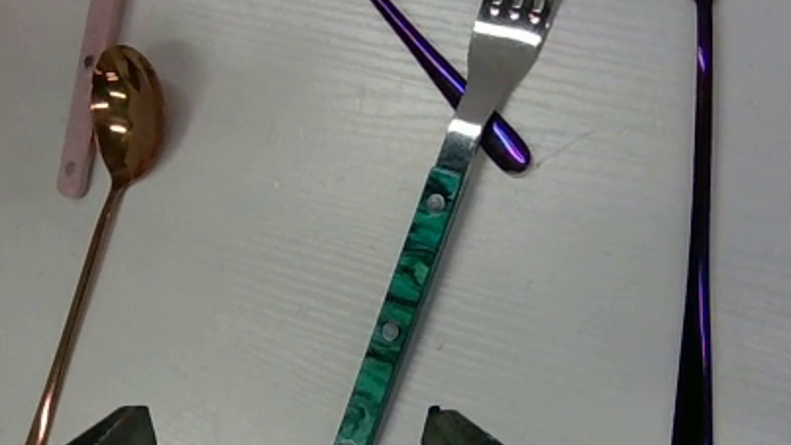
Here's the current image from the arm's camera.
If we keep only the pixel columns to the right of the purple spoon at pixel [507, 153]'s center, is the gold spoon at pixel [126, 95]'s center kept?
no
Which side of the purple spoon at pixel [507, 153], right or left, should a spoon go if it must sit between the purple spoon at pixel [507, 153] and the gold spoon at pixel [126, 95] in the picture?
left
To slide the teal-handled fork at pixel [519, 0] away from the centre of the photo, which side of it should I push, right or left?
left
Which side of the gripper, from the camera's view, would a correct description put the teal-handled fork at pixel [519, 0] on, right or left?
right
